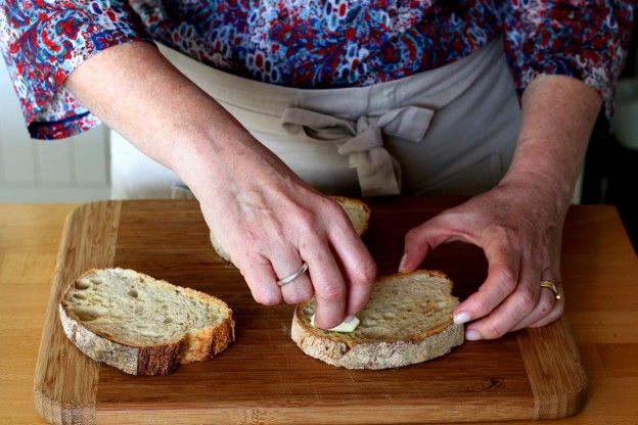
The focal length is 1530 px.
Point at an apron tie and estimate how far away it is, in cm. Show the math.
Location: (365, 141)
Opposite edges: (281, 123), (418, 141)
Size in the image = sqrt((418 - 281)^2 + (141 - 123)^2) = 138 px
Physical size: about 12.7 cm
Distance from the camera = focal length * physical size / size in the image = 1530 * 12.7 / 138 = 140.8 cm
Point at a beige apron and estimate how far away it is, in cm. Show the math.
Location: (360, 131)
Opposite edges: (111, 143), (519, 119)
Size in the image = sqrt((519 - 111)^2 + (143 - 119)^2) = 409 px
Physical size: about 38.3 cm
Distance from the camera = focal length * physical size / size in the image = 1530 * 38.3 / 409 = 143.3 cm
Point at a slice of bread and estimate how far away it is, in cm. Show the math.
Location: (142, 322)
Opposite edges: (58, 308), (232, 336)
Size in the image = sqrt((232 - 58)^2 + (336 - 308)^2) = 176 px
Physical size: about 13.7 cm
Distance from the camera = focal length * physical size / size in the image = 1530 * 13.7 / 176 = 119.1 cm
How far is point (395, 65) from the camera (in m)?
1.40
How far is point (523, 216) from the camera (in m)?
1.27
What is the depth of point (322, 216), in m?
1.11
